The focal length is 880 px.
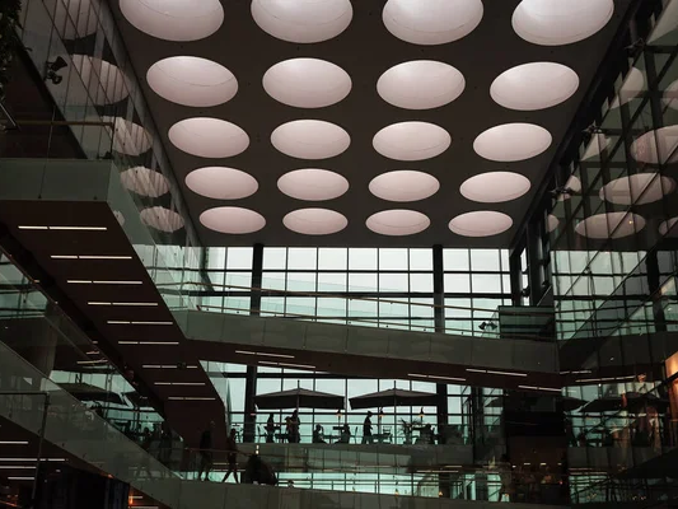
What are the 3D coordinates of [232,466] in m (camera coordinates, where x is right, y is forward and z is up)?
(-2.93, 24.09, -5.82)

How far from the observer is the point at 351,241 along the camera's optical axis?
1593 inches

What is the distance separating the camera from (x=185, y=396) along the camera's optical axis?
3287 centimetres

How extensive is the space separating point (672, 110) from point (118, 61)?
15320 mm

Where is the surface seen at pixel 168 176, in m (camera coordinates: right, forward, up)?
(-6.22, 32.06, 2.86)

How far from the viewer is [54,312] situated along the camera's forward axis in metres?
14.4

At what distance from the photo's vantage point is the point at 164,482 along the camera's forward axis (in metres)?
22.5

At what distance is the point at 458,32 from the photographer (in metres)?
24.4

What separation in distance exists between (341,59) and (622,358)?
38.8ft

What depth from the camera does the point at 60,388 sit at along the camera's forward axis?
15.0 meters

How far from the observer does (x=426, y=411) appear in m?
40.4

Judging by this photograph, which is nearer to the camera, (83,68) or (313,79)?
(83,68)

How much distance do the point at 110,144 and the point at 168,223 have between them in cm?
713

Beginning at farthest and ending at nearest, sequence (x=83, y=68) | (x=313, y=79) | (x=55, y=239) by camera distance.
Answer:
(x=313, y=79) > (x=83, y=68) > (x=55, y=239)

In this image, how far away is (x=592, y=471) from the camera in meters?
22.6

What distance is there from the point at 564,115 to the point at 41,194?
60.0 feet

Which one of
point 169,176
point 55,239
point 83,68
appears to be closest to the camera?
point 55,239

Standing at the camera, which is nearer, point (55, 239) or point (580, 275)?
point (55, 239)

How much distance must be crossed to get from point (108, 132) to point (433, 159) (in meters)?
16.5

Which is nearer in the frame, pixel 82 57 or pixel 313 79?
pixel 82 57

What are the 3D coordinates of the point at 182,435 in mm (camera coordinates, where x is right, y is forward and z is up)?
(-6756, 37909, -7827)

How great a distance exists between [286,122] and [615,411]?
48.4 feet

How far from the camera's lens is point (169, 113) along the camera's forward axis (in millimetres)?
29492
